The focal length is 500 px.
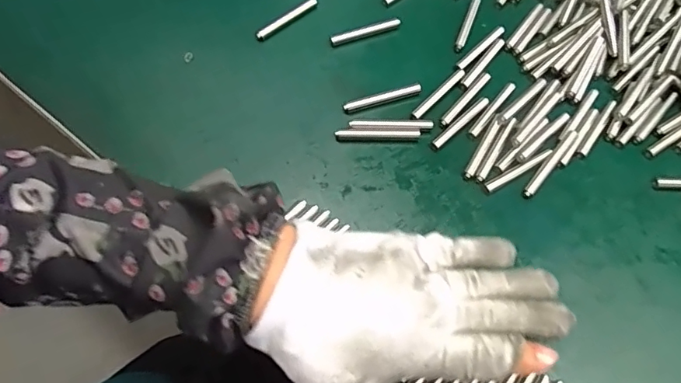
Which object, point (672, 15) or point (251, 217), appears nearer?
point (251, 217)

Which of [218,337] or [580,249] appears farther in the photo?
[580,249]

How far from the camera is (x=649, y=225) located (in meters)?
0.32

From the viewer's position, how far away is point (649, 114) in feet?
1.15

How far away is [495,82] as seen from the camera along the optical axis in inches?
14.57

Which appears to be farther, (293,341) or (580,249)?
(580,249)

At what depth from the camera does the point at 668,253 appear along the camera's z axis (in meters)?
0.31

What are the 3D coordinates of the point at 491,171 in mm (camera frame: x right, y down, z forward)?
(103, -14, 335)

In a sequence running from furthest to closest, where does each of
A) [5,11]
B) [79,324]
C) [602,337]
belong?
[79,324] > [5,11] > [602,337]

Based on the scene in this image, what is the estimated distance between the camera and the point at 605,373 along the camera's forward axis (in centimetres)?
27.9

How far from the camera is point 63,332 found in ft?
3.66

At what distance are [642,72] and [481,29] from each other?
12.9cm

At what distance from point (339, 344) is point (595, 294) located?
167 mm

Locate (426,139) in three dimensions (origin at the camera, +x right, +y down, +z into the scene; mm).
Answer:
(61, -37, 350)

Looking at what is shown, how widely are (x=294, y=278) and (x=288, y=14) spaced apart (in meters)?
0.24

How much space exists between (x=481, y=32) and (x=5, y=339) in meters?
1.10

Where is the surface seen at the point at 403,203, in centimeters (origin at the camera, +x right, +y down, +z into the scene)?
(4.2, 0.8, 33.0)

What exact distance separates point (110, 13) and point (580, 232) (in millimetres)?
397

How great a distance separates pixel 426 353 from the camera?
247mm

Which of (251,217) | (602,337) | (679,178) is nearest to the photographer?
(251,217)

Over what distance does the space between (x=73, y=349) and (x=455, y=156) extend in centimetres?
106.5

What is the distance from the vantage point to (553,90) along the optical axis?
36.4cm

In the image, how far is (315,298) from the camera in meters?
0.24
